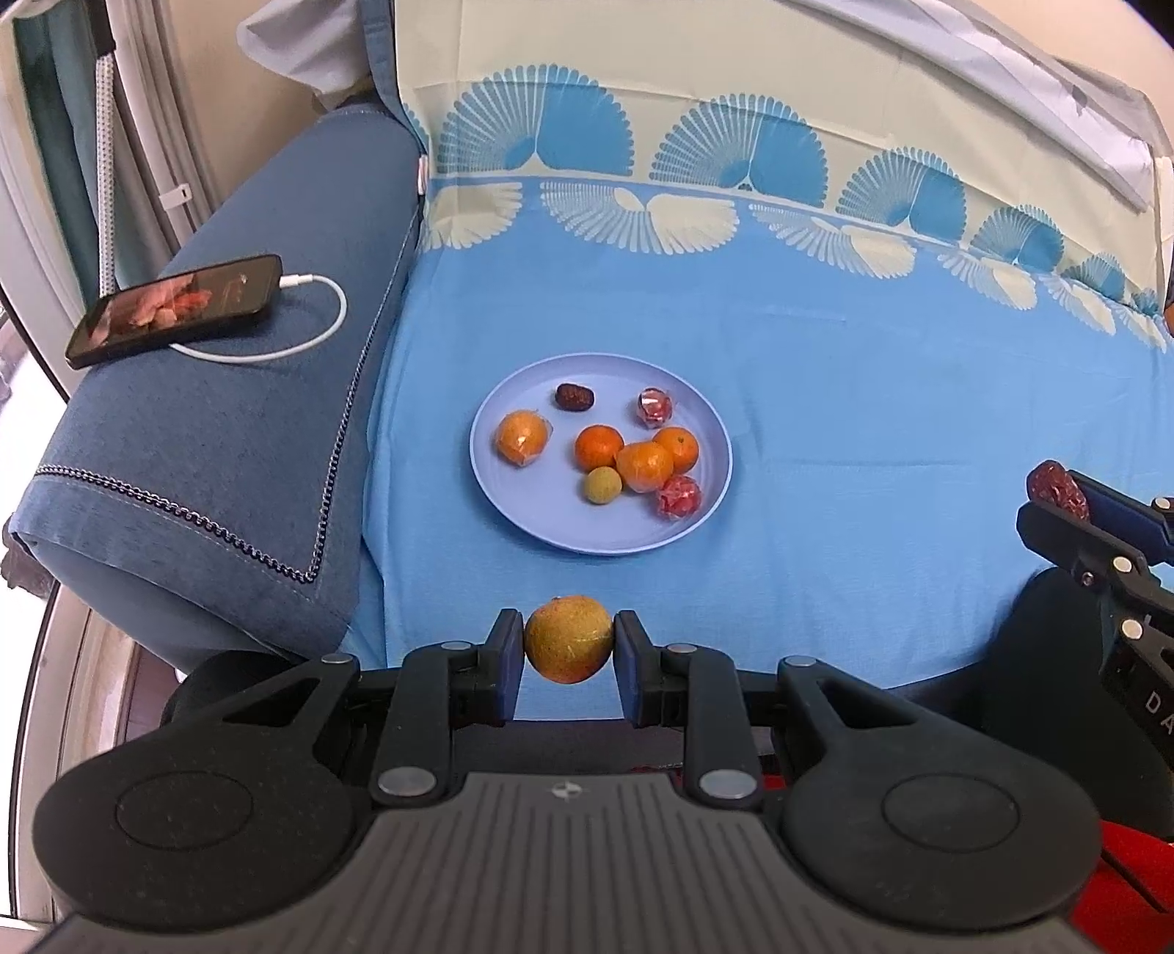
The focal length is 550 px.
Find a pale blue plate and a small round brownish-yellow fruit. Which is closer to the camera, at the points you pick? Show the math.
Pale blue plate: at (540, 498), depth ≈ 40.1 cm
Small round brownish-yellow fruit: at (569, 634), depth ≈ 13.0 cm
Comparison: 13.0 < 40.1
Answer: small round brownish-yellow fruit
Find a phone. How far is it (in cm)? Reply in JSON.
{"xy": [205, 303], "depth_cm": 28.0}
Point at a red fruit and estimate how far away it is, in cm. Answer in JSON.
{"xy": [679, 498], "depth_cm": 38.0}
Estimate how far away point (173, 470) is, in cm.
23.2
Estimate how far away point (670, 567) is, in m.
0.375
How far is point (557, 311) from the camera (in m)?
0.548
